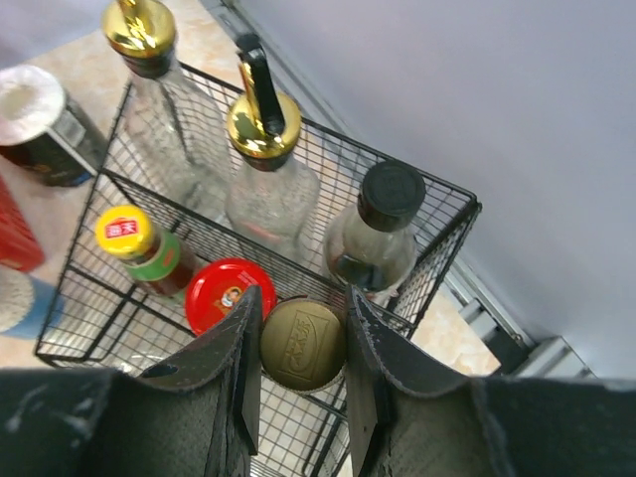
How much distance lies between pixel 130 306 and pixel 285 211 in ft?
0.97

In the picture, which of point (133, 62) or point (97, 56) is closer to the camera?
point (133, 62)

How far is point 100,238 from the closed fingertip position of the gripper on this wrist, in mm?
154

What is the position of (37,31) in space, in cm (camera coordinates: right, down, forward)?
(-39.6, -29.7, 54.4)

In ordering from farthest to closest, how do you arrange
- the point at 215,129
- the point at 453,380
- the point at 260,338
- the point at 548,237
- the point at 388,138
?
the point at 388,138 > the point at 548,237 > the point at 215,129 > the point at 260,338 > the point at 453,380

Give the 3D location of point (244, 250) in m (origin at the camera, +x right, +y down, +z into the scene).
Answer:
(-0.057, 0.007, 0.303)

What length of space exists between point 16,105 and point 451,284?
530 millimetres

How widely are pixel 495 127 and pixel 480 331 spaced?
24.3 centimetres

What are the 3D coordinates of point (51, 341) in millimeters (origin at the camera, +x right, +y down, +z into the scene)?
(-286, 107, 412)

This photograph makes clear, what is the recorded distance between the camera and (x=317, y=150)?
528 mm

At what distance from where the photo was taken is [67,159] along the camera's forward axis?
0.44 meters

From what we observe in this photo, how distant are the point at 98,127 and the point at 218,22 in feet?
0.81

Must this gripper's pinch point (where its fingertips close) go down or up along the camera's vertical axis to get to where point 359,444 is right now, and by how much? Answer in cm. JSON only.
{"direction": "down", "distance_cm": 2.1}

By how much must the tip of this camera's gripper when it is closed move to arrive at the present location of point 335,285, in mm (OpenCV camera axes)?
(16, 10, 122)

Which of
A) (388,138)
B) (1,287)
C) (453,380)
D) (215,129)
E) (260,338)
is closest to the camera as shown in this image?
(453,380)

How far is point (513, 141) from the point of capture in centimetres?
35.5

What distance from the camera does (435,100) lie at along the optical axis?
408 millimetres

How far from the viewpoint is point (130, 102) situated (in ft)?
0.83

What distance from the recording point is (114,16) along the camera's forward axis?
189 millimetres

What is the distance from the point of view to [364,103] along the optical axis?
52.5 centimetres

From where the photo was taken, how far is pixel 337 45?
19.78 inches

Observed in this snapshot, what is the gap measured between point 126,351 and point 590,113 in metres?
0.48

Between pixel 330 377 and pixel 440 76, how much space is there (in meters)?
0.36

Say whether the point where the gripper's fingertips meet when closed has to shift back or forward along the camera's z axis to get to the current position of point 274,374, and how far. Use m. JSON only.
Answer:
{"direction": "back", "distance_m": 0.032}

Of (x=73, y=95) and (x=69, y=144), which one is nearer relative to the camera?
(x=69, y=144)

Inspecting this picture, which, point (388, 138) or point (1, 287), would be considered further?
point (388, 138)

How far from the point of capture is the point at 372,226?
19.8cm
